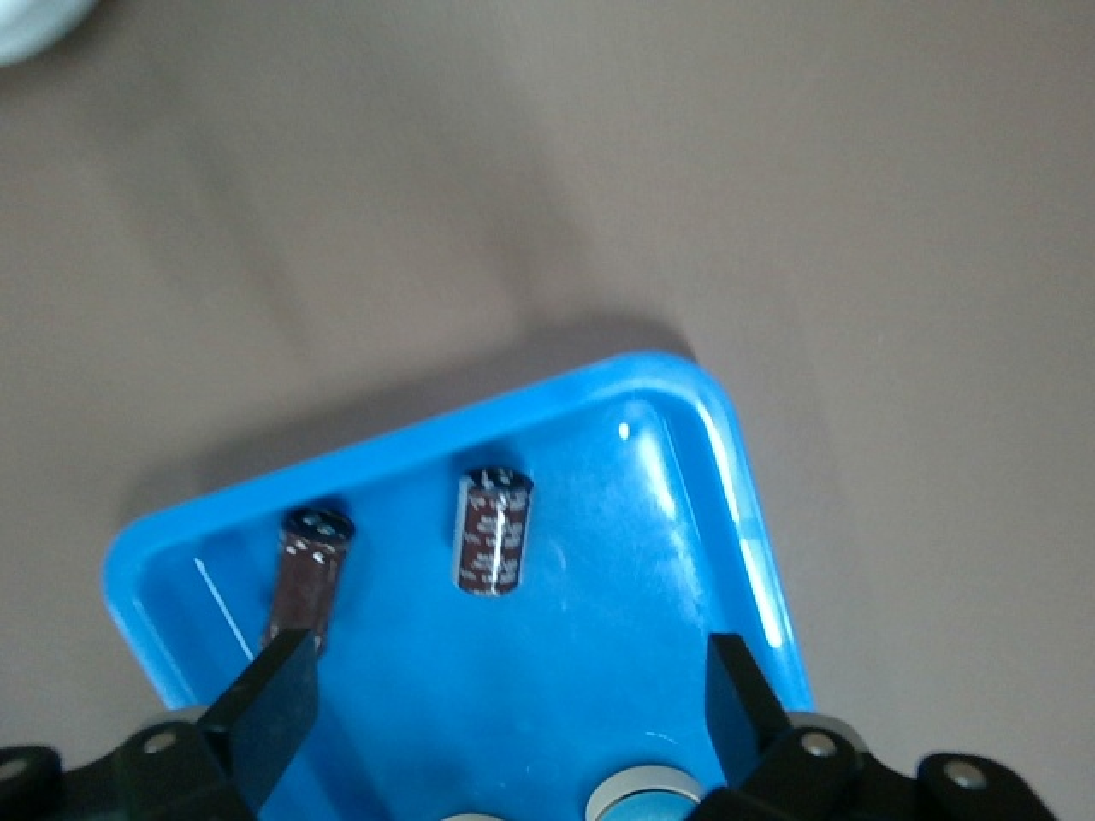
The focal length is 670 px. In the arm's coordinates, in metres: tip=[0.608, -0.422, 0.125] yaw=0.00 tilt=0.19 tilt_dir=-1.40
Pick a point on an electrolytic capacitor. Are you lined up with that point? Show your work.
Electrolytic capacitor: pixel (317, 537)
Where the gripper would land: (517, 513)
Error right in the picture: about -0.080 m
Error up in the picture: about -0.010 m
Picture right, in the arm's axes = (cos(yaw), sin(yaw)) = (cos(0.00), sin(0.00)) = (1.000, 0.000)
Picture up, in the arm's axes = (-sin(yaw), cos(yaw)) = (0.000, 1.000)
Move = error right * picture right + error up * picture up = -0.080 * (1.000, 0.000) + (-0.010) * (0.000, 1.000) = (-0.080, -0.010) m
Target = tip + move = (0.608, -0.422) + (-0.080, -0.010) = (0.528, -0.432) m
Distance to move = sqrt((-0.080)^2 + (-0.010)^2) = 0.081 m
Lined up (within 0.02 m)? 0.081 >= 0.02, so no
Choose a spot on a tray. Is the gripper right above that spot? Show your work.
Tray: pixel (466, 702)
Where the gripper would land: (517, 513)
Error right in the picture: about -0.028 m
Error up in the picture: about -0.106 m
Picture right, in the arm's axes = (cos(yaw), sin(yaw)) = (cos(0.00), sin(0.00)) = (1.000, 0.000)
Picture up, in the arm's axes = (-sin(yaw), cos(yaw)) = (0.000, 1.000)
Move = error right * picture right + error up * picture up = -0.028 * (1.000, 0.000) + (-0.106) * (0.000, 1.000) = (-0.028, -0.106) m
Target = tip + move = (0.608, -0.422) + (-0.028, -0.106) = (0.580, -0.528) m
Distance to move = sqrt((-0.028)^2 + (-0.106)^2) = 0.110 m
Lined up (within 0.02 m)? 0.110 >= 0.02, so no
